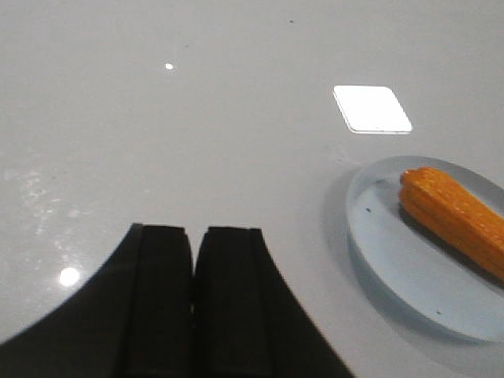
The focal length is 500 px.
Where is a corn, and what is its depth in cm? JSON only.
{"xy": [435, 199], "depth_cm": 43.6}
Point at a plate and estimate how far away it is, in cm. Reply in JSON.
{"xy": [437, 282], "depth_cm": 41.9}
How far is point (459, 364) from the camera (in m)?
0.372
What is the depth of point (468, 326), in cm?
39.4
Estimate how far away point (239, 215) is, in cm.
44.2
